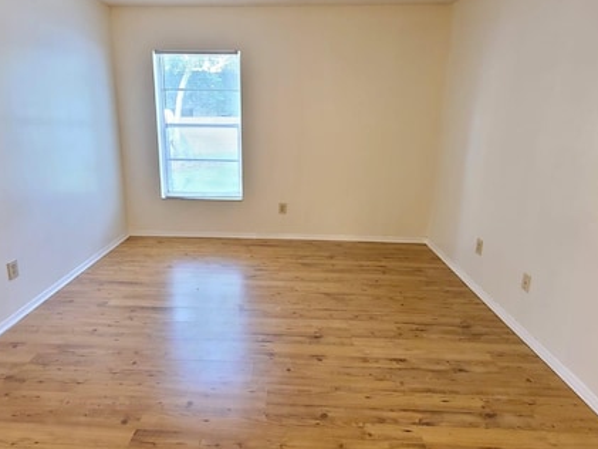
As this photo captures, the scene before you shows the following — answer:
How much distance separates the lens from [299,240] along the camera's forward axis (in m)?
4.23

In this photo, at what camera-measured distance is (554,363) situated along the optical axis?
2.28 metres

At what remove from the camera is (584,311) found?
2069 mm

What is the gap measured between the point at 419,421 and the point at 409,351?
552 mm

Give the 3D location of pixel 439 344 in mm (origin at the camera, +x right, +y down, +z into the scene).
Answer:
(826, 703, 2484)

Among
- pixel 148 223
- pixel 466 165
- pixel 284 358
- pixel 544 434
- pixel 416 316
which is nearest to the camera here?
pixel 544 434

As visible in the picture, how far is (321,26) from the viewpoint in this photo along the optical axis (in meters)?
3.65

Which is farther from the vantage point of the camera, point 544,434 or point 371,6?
point 371,6

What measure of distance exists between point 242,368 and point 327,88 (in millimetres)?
2704

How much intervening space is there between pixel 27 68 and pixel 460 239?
3.48 m

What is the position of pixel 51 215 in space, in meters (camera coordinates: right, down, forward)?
(-1.80, -0.07, 2.83)

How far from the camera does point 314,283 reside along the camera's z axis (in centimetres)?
323

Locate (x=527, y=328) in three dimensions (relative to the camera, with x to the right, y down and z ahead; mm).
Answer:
(1363, 617, 2535)

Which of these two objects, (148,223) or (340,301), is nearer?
(340,301)

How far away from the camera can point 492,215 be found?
2968mm

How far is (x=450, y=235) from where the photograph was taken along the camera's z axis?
146 inches

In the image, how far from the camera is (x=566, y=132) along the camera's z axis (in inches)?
85.4

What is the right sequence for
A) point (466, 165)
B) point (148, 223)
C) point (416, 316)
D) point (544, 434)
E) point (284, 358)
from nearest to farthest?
point (544, 434), point (284, 358), point (416, 316), point (466, 165), point (148, 223)

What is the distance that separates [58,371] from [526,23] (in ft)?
11.1

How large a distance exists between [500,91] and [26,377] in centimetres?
336

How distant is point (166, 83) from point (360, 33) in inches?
75.5

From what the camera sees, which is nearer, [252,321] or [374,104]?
[252,321]

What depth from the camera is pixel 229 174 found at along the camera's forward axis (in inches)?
161
